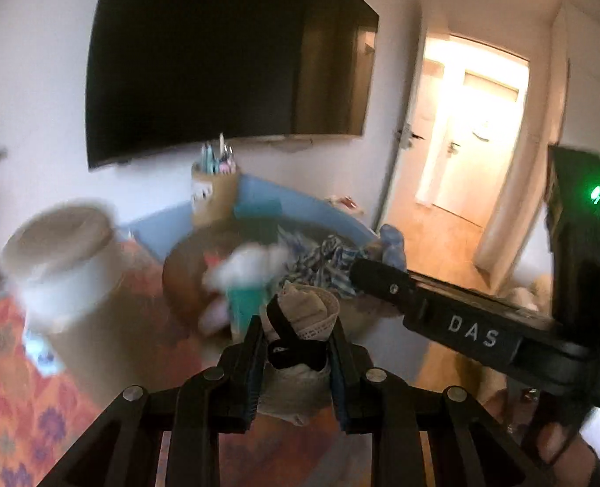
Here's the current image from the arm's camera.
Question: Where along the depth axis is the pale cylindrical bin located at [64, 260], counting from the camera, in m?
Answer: 0.076 m

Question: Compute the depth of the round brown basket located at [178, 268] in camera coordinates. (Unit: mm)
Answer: 292 mm

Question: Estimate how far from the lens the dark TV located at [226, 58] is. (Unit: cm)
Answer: 40.6 cm

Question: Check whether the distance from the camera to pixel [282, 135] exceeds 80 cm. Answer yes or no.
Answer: no

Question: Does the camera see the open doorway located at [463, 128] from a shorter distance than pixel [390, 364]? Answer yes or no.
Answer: no

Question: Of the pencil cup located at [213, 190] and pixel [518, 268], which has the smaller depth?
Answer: the pencil cup located at [213, 190]

